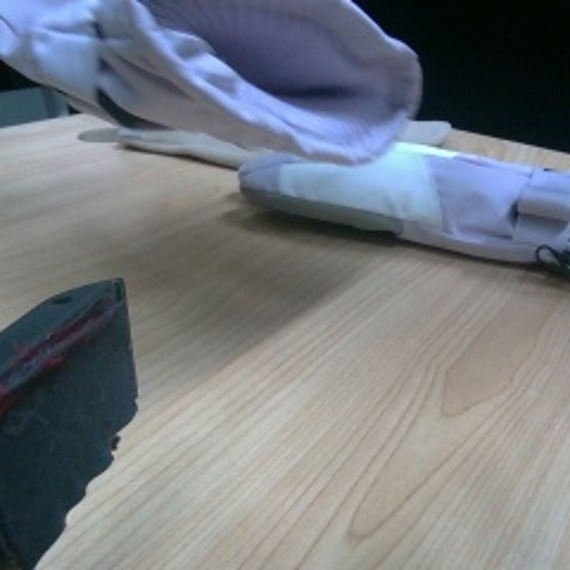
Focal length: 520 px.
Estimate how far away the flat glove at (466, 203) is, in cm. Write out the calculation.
Actual size ≈ 5.6 cm
Edges: (460, 253), (473, 154)
Apparent size = √((473 - 460)² + (253 - 154)²) = 100 px
Depth = focal length × actual size / apparent size = 520 × 5.6 / 100 = 29.1 cm
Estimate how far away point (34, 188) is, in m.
0.34
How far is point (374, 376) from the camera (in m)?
0.20
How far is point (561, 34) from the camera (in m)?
0.51
